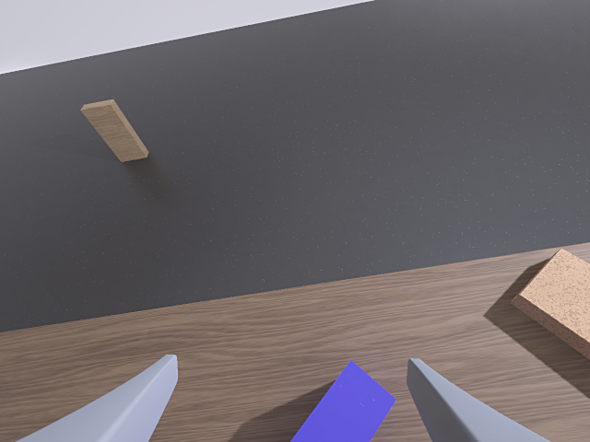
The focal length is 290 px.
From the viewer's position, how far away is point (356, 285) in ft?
1.41

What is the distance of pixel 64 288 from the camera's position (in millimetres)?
1621

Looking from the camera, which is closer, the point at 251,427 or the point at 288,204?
the point at 251,427

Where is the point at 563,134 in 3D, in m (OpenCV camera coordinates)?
(1.698, -0.545, 1.820)

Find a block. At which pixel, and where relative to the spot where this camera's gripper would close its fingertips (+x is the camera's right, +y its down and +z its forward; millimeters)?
(348, 410), offset (52, 131, 176)

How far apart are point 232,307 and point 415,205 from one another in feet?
4.75

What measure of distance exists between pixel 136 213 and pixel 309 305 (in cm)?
184.9

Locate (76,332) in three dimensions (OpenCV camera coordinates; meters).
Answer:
(-0.339, 0.174, 0.446)

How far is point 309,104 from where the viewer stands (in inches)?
96.28

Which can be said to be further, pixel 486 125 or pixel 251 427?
pixel 486 125

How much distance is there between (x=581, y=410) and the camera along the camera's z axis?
30.9cm

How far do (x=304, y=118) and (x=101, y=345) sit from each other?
2.19 m

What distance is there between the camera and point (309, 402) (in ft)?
1.14

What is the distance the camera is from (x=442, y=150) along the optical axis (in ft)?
6.18

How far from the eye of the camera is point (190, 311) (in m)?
0.44

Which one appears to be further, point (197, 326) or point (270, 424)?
point (197, 326)

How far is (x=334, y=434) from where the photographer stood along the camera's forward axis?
270 millimetres

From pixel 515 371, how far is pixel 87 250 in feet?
6.90
